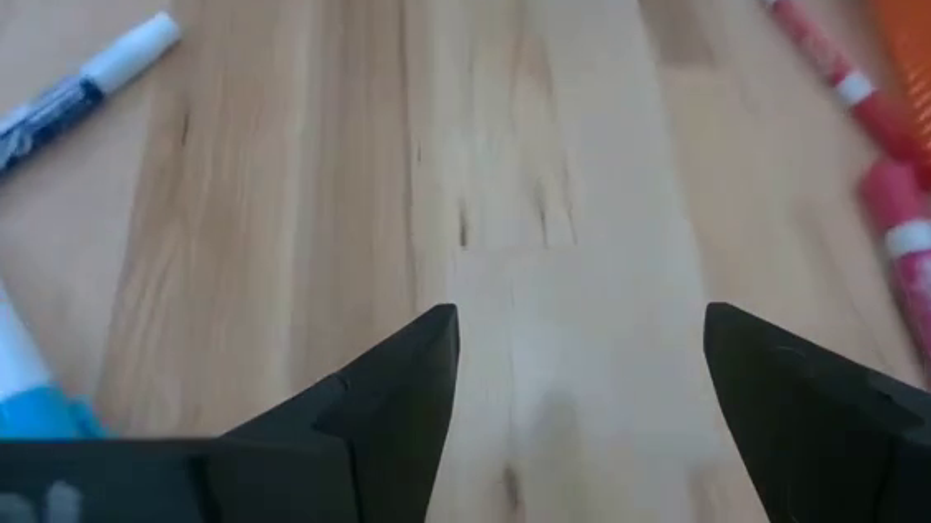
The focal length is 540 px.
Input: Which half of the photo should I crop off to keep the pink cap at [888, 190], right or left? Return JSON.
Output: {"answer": "left"}
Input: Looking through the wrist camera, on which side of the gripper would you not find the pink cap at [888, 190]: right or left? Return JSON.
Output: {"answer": "left"}
